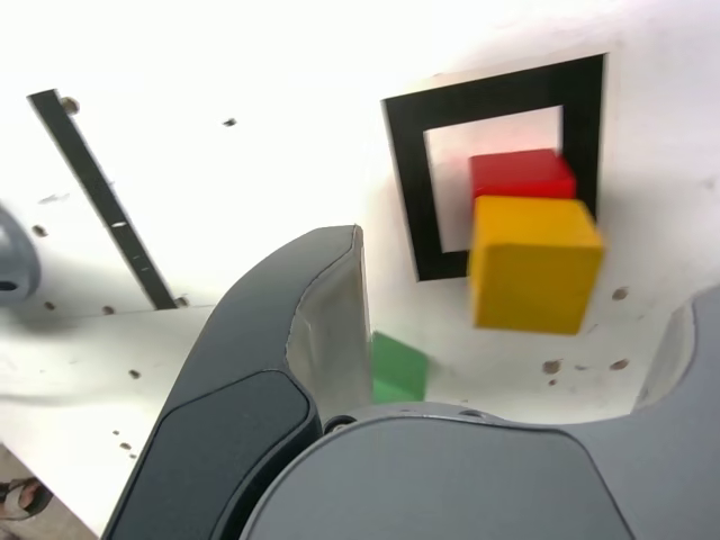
Depth difference? the surface at (147, 390) vs. the surface at (266, 53).
[a] 0.16 metres
[b] 0.09 metres
a

the depth at the surface at (151, 105)?
[a] 0.23 metres
[b] 0.42 metres
a

how far the surface at (500, 106) from the surface at (147, 390)
[a] 0.52 metres
[b] 0.23 metres
[c] 0.35 metres
c

closer one? the surface at (518, 369) / the surface at (86, 444)
[a] the surface at (86, 444)
[b] the surface at (518, 369)
b

How far back from the lens is the surface at (547, 244)?
[a] 0.15 metres
[b] 0.33 metres
[c] 0.71 metres
[d] 0.07 metres
a

In this image, is the surface at (500, 106) over 0.3 metres away from the camera?
[a] No
[b] Yes
a

